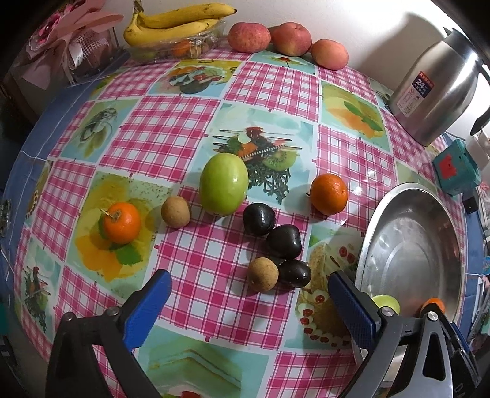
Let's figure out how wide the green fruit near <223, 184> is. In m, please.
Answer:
Roughly 0.036 m.
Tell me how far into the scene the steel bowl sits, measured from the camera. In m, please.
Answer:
Roughly 0.153 m.
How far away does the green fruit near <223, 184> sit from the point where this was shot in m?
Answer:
Roughly 0.133 m.
